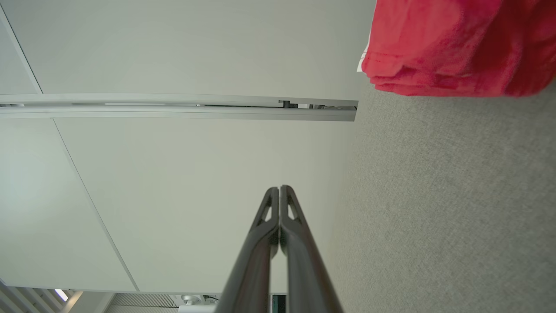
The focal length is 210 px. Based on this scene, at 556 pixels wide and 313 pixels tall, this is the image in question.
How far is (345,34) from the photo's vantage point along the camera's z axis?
57.5 cm

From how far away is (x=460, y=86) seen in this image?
11.1cm

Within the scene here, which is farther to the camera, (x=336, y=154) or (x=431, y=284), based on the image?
(x=336, y=154)

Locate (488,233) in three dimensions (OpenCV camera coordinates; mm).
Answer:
(126, 36, 123)

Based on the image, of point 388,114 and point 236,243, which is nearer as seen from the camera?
point 388,114

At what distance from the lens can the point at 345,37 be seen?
578 millimetres

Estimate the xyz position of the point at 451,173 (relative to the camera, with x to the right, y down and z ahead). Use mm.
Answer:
(124, 0, 150)

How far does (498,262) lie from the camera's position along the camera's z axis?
4.59 inches

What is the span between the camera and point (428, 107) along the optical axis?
171 millimetres

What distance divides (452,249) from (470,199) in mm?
42

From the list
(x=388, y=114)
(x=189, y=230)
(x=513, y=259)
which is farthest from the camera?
(x=189, y=230)

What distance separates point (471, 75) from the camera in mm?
106

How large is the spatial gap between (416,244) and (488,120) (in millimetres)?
123

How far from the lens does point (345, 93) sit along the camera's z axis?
64.4 cm

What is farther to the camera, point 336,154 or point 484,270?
point 336,154

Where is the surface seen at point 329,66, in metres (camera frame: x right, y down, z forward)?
(0.148, -0.309, 0.613)

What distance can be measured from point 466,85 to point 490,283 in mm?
117

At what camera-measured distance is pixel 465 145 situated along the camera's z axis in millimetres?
137

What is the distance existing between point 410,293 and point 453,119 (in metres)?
0.168

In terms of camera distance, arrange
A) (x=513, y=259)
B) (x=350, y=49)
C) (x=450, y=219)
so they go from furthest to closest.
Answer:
(x=350, y=49) > (x=450, y=219) > (x=513, y=259)

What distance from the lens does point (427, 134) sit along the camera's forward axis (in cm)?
17.5

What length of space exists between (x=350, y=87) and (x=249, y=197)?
1.676ft

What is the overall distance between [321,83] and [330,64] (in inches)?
2.18
